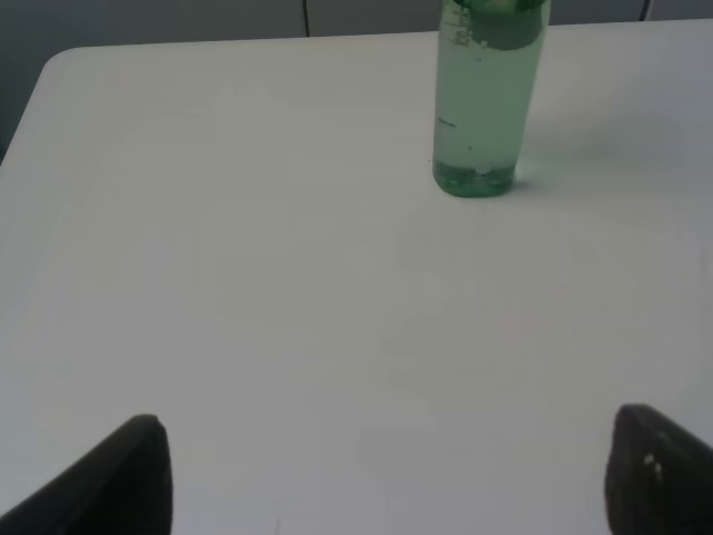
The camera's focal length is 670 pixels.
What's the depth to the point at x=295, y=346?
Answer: approximately 431 mm
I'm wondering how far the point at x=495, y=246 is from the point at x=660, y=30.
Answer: approximately 331 mm
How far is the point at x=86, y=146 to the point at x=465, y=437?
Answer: approximately 377 mm
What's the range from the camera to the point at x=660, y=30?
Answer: approximately 652 mm
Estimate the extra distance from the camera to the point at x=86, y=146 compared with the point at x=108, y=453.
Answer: approximately 451 mm
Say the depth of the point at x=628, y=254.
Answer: approximately 479 mm
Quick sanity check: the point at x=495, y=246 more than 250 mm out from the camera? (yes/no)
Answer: yes
